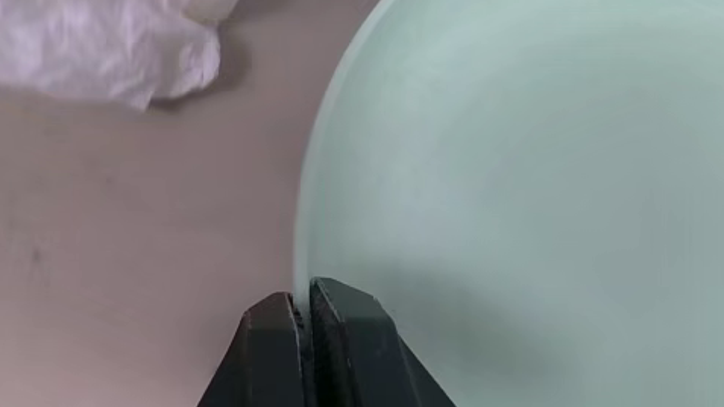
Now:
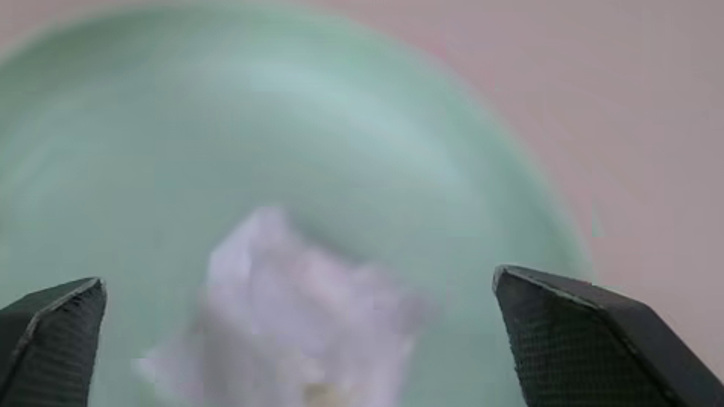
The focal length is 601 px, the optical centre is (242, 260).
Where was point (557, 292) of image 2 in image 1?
on the gripper
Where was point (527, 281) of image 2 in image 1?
on the gripper
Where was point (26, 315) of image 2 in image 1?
on the gripper
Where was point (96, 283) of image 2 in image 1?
on the gripper
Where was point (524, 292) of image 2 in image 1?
on the gripper
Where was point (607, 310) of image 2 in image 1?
on the gripper
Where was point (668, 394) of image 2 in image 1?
on the gripper
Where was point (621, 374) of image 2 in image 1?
on the gripper
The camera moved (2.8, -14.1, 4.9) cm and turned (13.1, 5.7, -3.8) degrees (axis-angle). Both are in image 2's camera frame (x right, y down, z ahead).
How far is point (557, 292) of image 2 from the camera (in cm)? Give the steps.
Same point in image 1: it moves with the camera, so can't triangulate
Estimated depth ≈ 8.3 cm
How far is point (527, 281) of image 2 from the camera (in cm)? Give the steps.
Same point in image 1: it moves with the camera, so can't triangulate
Estimated depth ≈ 9.2 cm
